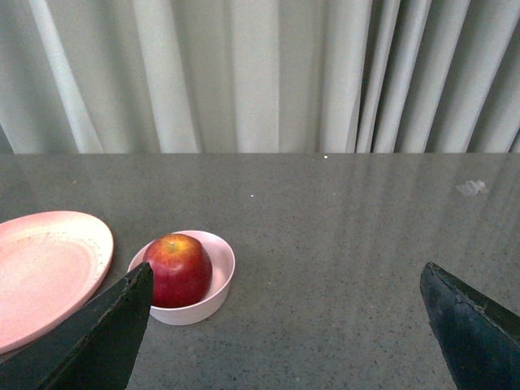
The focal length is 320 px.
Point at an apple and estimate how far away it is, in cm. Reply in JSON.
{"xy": [177, 257], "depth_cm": 33.6}
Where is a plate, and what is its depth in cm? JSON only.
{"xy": [54, 252], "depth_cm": 44.7}
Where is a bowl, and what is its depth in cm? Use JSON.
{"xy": [219, 251], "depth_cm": 40.0}
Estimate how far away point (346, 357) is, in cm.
32.2
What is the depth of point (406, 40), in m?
0.556
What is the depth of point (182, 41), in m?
0.603
